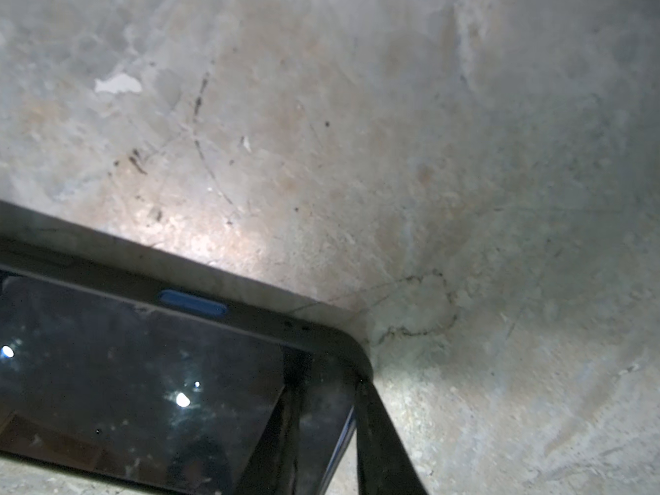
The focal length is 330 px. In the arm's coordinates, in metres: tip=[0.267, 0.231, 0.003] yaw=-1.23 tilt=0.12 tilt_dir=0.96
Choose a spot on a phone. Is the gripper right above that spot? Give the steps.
Phone: pixel (17, 350)
Going straight down, the gripper lands at: (321, 392)
Offset right in the picture ≈ -0.090 m
Offset up in the picture ≈ 0.010 m
Picture right, in the arm's axes = (cos(yaw), sin(yaw)) = (cos(-1.23), sin(-1.23)) = (0.334, -0.942)
Picture up, in the arm's axes = (-sin(yaw), cos(yaw)) = (0.942, 0.334)
Move = offset right · picture right + offset up · picture up = -0.090 · (0.334, -0.942) + 0.010 · (0.942, 0.334) = (-0.021, 0.088) m
New position = tip + move = (0.267, 0.231) + (-0.021, 0.088) = (0.246, 0.319) m
Length of the move = √((-0.021)² + 0.088²) = 0.090 m
Lined up (within 0.02 m)? 0.090 ≥ 0.02, so no
